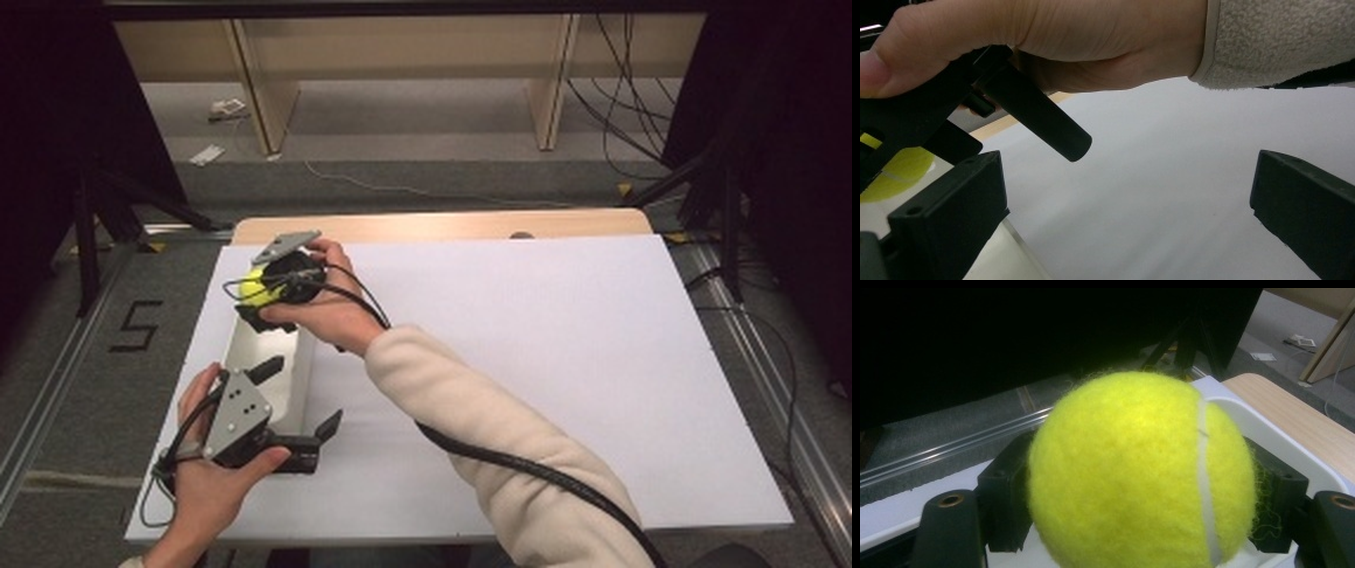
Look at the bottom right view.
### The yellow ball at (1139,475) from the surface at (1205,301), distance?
around 1.299 meters

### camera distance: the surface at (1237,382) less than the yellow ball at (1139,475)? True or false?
false

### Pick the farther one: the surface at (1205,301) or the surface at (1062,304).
the surface at (1205,301)

